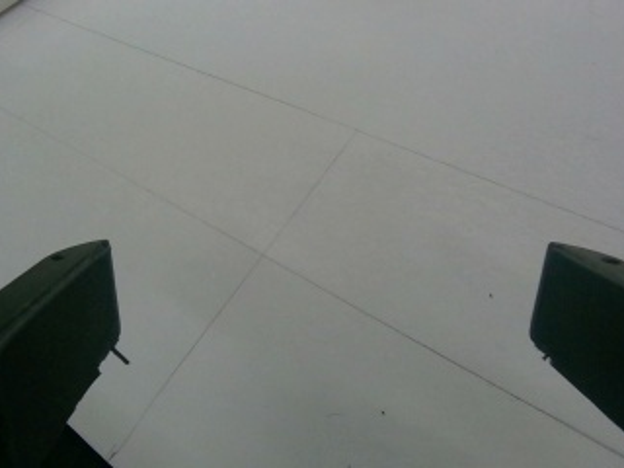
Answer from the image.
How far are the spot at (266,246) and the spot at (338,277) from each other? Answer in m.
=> That's roughly 0.040 meters.
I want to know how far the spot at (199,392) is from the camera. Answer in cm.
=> About 17.8 centimeters.
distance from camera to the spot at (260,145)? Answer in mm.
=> It's about 246 millimeters away.
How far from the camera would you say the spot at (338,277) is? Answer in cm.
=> Its depth is about 20.0 centimeters.
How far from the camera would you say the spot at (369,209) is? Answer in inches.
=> 8.6 inches from the camera.
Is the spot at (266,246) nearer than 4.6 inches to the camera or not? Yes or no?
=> No.
